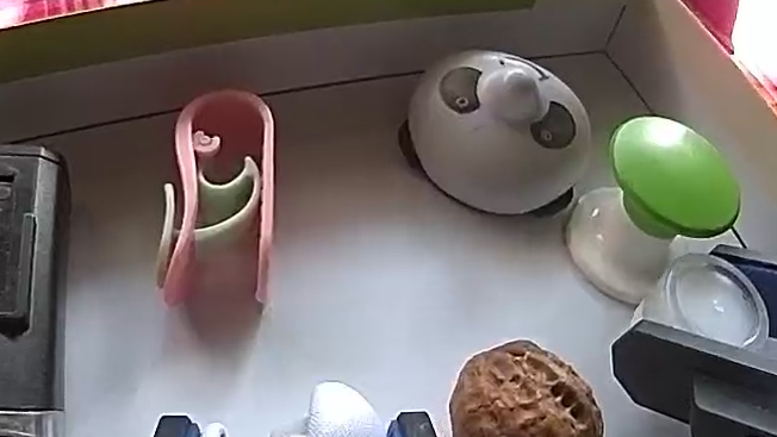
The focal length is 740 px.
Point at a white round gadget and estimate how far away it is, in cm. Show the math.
Pixel: (499, 131)
Endpoints: (415, 91), (580, 174)
Apparent size = √((580 - 415)² + (174 - 91)²) = 185 px
Actual size ≈ 4.4 cm
Depth = focal length · actual size / apparent size = 740 · 4.4 / 185 = 17.6 cm
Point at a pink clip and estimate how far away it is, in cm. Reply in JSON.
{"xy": [221, 200], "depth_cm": 14.8}
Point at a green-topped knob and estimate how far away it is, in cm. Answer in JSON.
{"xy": [678, 185], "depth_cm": 14.1}
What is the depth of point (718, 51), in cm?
16.7
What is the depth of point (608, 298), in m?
0.160
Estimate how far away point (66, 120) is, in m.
0.170
